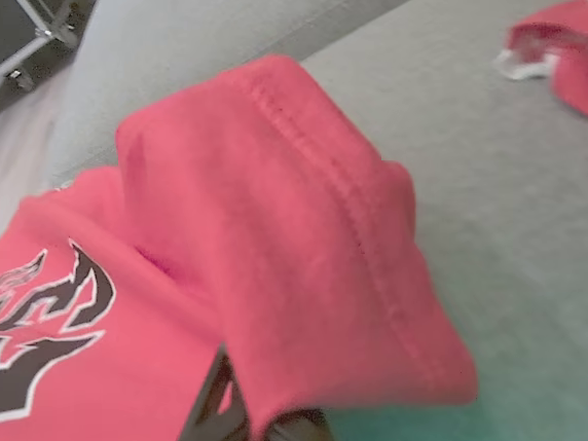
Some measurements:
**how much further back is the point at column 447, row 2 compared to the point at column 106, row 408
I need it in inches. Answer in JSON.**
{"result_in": 6.3}

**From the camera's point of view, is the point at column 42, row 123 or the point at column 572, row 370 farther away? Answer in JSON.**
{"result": "point at column 42, row 123"}

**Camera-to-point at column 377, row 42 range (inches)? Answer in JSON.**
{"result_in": 11.7}

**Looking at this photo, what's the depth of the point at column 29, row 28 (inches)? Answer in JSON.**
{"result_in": 90.3}

